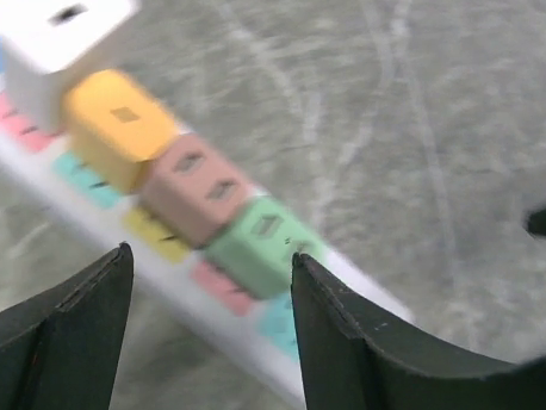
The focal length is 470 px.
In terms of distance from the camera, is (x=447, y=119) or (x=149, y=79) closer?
(x=149, y=79)

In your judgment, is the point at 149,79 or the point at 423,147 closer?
the point at 149,79

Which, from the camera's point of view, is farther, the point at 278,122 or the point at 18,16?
the point at 278,122

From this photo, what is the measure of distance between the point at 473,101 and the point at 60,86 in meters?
0.35

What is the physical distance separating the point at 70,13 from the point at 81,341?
139 mm

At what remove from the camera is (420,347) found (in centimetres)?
7.8

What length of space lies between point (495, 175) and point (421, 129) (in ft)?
0.25

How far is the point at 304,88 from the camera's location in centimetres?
33.6

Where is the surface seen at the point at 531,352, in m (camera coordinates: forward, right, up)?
(0.348, 0.183, -0.105)

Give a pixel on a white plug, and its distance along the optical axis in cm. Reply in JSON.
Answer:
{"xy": [64, 30], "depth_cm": 17.5}

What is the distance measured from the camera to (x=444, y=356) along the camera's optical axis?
72 millimetres

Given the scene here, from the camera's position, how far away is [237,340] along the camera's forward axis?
0.23 meters

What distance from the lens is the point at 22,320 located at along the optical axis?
83mm

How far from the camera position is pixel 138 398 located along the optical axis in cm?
22.3

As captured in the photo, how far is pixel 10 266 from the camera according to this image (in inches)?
8.48

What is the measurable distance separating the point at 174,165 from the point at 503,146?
325 mm

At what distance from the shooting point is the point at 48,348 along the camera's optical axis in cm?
7.9

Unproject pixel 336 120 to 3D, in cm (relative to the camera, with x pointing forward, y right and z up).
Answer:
(33.9, 4.5, 6.0)
